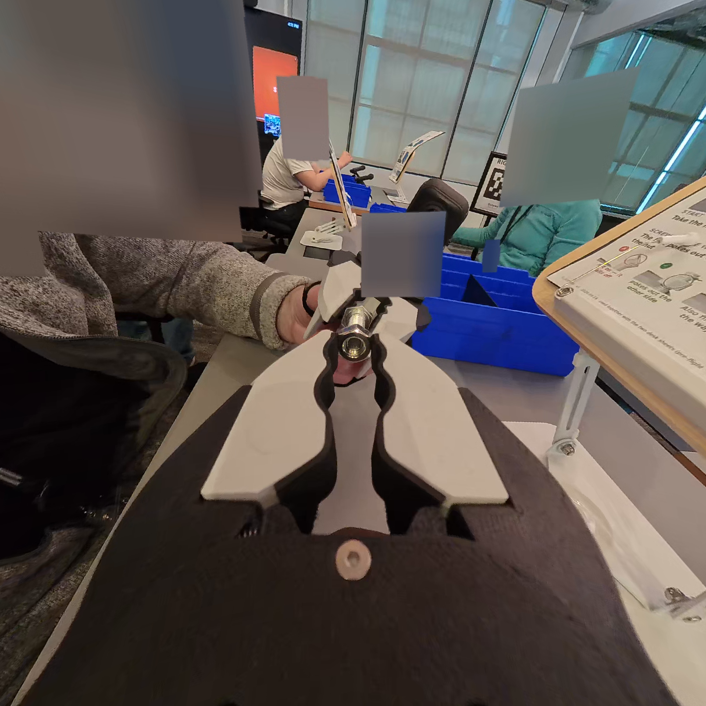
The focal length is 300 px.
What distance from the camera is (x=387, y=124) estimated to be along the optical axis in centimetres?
427.0

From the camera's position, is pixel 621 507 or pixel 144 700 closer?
pixel 144 700

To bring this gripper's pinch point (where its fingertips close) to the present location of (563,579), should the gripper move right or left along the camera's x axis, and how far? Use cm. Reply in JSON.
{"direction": "right", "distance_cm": 3.6}

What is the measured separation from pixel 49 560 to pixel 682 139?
272.29 inches

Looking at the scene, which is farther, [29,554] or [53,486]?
[53,486]

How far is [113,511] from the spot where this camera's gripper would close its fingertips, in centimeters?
30.4

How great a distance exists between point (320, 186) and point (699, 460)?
214.0cm

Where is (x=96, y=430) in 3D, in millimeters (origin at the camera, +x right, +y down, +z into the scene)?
(-233, 71, 269)

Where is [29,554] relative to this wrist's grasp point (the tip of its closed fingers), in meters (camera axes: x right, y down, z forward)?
(-0.224, 0.147, 0.060)

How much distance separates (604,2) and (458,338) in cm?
536.2

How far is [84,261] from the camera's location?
274 mm

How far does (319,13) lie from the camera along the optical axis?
3.606m

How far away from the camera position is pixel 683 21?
311.5 cm

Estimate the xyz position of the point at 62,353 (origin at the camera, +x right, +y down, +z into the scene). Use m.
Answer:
(-0.232, 0.000, 0.237)

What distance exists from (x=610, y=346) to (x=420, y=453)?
0.202 m

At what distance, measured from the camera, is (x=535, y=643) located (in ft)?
0.137

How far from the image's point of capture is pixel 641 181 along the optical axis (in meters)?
4.424

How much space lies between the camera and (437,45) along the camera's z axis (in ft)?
12.590

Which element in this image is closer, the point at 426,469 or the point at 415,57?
the point at 426,469

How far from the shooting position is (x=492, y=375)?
1.469 ft

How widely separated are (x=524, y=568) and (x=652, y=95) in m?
6.508

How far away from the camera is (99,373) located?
282 mm

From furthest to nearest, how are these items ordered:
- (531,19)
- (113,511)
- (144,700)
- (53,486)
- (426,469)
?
(531,19) > (113,511) > (53,486) > (426,469) > (144,700)

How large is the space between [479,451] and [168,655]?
0.223ft

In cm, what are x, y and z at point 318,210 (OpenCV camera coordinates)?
(-20.5, -83.8, 174.6)

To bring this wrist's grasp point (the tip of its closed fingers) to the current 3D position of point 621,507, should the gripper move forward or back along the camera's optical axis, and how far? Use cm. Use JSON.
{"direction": "forward", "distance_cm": 14.5}

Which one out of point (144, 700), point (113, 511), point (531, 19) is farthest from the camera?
point (531, 19)
